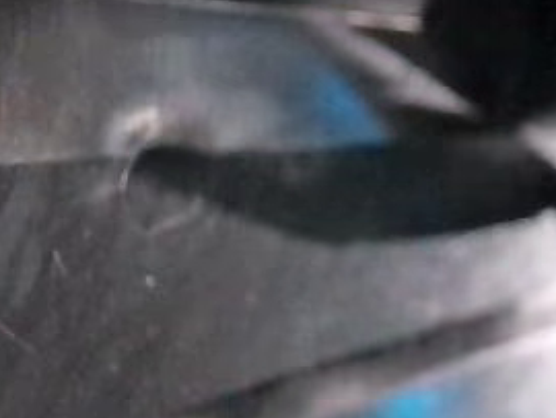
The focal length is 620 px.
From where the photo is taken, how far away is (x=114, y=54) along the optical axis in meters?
0.083

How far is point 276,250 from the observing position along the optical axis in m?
0.087

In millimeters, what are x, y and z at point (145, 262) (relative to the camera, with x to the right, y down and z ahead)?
(-16, 7, 81)

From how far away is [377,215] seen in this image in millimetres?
93

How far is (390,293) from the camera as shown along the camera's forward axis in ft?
0.300

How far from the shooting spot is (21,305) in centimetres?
7.7

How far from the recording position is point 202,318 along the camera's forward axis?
8.3cm

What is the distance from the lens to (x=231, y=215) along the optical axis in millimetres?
86

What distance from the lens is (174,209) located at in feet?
0.273

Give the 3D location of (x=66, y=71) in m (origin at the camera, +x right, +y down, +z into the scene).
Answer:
(-0.024, -0.016, 0.081)

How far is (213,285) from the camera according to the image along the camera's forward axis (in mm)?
84
